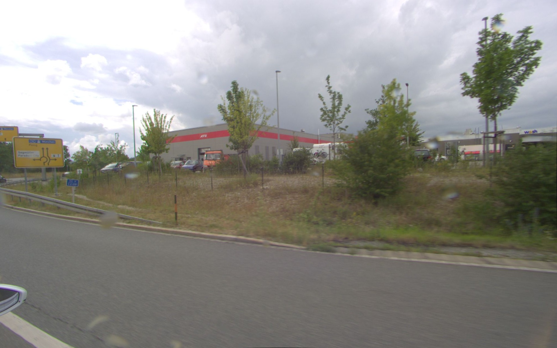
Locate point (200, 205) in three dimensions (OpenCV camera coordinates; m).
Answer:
(-3.26, 1.04, 11.86)

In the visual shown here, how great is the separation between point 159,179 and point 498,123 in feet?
66.8

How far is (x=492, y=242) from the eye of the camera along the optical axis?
6.41 meters

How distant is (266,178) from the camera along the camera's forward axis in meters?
16.8

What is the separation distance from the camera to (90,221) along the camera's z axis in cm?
1013

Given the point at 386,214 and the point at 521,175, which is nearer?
the point at 521,175

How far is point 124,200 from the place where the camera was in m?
15.2

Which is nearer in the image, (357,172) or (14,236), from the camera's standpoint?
(14,236)

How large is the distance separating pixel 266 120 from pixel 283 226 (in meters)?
8.52

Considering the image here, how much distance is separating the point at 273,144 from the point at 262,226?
44.3 metres

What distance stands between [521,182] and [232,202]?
31.3 ft

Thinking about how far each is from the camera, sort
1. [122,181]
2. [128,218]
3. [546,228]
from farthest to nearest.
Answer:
[122,181]
[128,218]
[546,228]

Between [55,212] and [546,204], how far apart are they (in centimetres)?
1682

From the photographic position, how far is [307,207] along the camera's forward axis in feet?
35.3

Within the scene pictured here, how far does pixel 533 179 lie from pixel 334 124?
34.6 ft

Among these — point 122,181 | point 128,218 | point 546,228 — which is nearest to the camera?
point 546,228

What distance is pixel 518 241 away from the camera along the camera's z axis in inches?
260

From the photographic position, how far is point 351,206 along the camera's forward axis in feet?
34.8

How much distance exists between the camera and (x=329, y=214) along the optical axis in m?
9.86

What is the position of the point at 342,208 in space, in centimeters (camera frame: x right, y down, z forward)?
(227, 101, 1021)

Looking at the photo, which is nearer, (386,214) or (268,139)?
(386,214)

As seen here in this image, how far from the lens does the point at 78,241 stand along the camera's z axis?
693cm

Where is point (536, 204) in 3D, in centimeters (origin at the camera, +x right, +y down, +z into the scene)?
(639, 61, 706)
